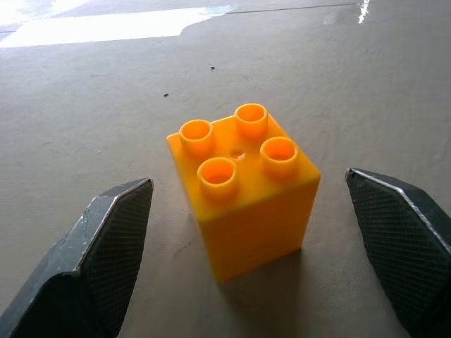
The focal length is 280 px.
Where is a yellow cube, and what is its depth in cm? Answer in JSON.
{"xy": [243, 186], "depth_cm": 7.5}
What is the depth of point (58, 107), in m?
0.17
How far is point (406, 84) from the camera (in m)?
0.15
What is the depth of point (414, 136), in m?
0.13
